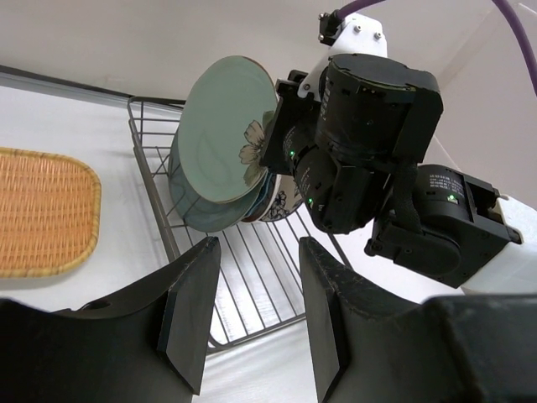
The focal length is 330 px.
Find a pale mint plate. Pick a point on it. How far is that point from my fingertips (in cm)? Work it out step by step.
Where the fingertips would meet: pixel (257, 242), depth ≈ 14.9 cm
Pale mint plate: pixel (221, 133), depth ≈ 44.2 cm
Forward = object depth − fingertip depth = 44.2 − 14.9 = 29.3 cm
Right of the fingertips ≈ -6.1 cm
Down from the fingertips ≈ -11.4 cm
Total distance = √(forward² + right² + down²) = √(29.3² + (-6.1)² + (-11.4)²) = 32.0 cm
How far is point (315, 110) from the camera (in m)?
0.284
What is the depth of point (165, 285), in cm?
8.9
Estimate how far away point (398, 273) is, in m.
0.715
